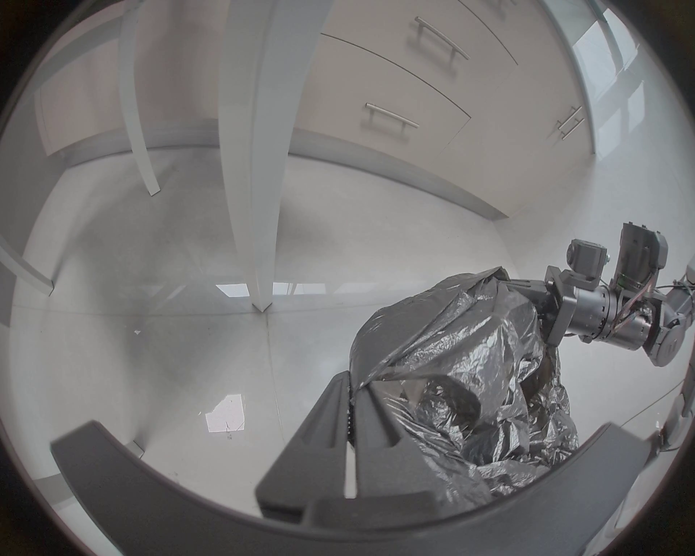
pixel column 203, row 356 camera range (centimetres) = 22.5
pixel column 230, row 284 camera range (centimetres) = 28.8
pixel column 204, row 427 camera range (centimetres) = 18.1
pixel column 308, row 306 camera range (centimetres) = 32.9
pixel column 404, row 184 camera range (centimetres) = 67.5
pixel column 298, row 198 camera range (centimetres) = 42.7
